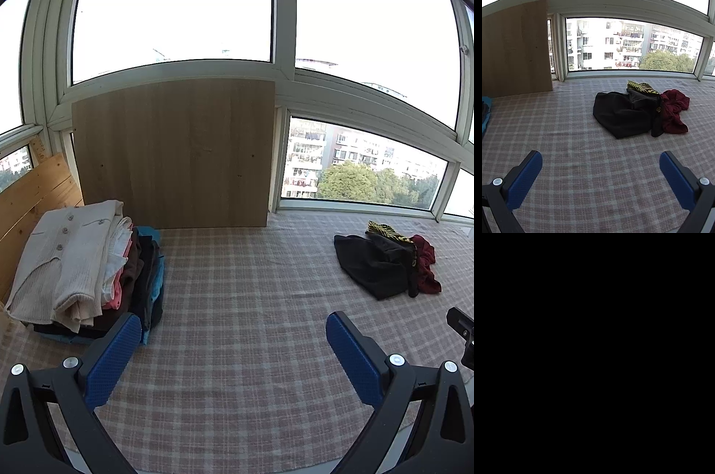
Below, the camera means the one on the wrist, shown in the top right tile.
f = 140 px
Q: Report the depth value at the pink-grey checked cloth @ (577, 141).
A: Depth: 41.5 cm.
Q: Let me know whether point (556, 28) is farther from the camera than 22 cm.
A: Yes
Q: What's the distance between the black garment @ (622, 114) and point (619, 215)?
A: It comes to 31.2 cm.
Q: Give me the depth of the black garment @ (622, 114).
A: I'd estimate 46.5 cm.
